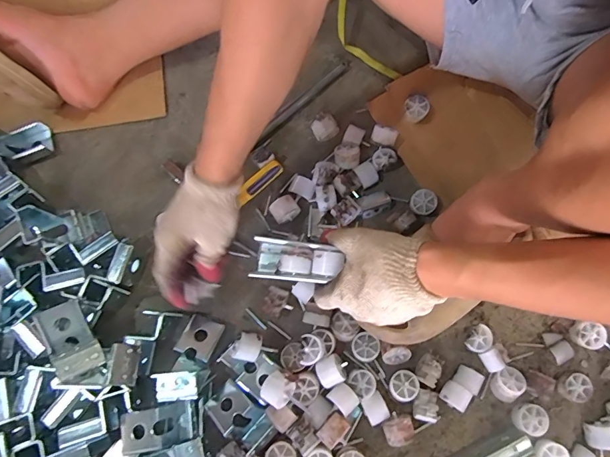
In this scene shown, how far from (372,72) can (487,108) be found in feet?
0.595

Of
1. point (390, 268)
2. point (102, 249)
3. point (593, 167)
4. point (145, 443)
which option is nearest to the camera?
point (593, 167)

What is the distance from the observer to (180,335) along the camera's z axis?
524 millimetres

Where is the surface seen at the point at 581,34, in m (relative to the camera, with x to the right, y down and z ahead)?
(0.270, -0.189, 0.364)

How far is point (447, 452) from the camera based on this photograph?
475 mm

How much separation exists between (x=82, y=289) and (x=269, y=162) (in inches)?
10.91

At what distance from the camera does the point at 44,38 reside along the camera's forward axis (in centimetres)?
56.1

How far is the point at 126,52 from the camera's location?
58.7 cm

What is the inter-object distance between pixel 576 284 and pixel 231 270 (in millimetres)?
401

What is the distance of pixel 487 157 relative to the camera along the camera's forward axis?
1.797ft

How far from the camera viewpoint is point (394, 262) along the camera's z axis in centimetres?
36.7

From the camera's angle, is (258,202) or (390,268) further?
(258,202)

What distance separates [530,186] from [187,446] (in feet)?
1.477

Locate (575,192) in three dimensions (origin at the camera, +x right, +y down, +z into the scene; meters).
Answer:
(0.186, -0.025, 0.257)

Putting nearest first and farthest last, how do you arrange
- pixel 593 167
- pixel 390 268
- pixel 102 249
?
pixel 593 167 → pixel 390 268 → pixel 102 249

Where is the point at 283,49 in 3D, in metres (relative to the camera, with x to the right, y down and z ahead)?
(-0.018, -0.163, 0.367)

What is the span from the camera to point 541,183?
1.007 ft

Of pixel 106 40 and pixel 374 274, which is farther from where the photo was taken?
pixel 106 40

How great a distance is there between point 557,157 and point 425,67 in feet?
1.135

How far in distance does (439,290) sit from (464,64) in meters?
0.325

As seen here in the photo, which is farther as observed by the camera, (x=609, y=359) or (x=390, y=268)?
(x=609, y=359)

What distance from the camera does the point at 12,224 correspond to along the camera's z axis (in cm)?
54.3

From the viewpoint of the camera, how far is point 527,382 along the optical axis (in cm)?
46.5
